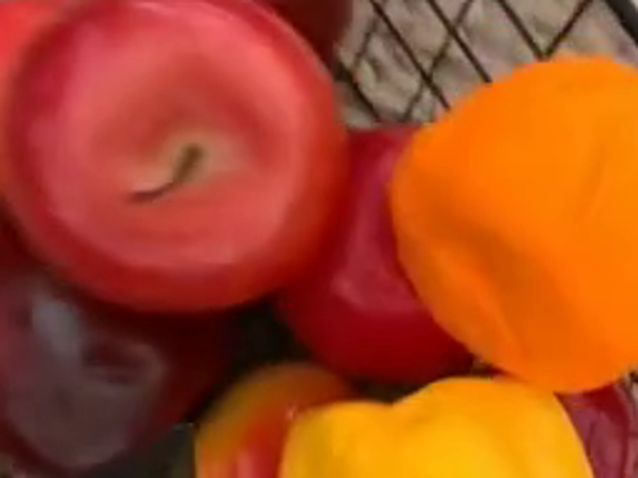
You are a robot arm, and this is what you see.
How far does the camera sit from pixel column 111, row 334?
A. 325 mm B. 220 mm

B

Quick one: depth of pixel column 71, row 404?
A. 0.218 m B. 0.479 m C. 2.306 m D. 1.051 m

A

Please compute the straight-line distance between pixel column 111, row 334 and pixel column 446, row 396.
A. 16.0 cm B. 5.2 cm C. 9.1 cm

C

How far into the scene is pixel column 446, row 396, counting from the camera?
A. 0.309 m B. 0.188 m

B

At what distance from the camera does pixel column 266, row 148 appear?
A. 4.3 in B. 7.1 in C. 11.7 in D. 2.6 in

B

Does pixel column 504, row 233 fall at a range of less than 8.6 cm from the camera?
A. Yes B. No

B

